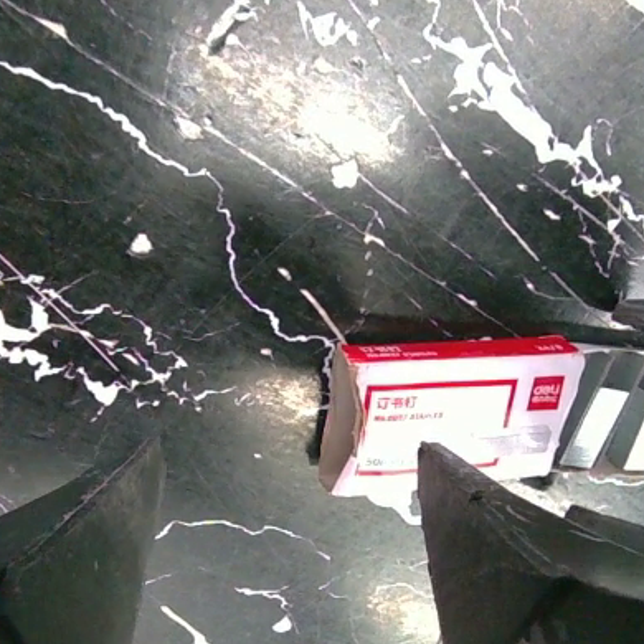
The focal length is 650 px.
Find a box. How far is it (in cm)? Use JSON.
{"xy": [492, 400], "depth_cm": 16.8}
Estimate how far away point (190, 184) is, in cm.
14.0
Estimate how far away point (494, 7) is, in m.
0.140
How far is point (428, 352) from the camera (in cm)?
16.1
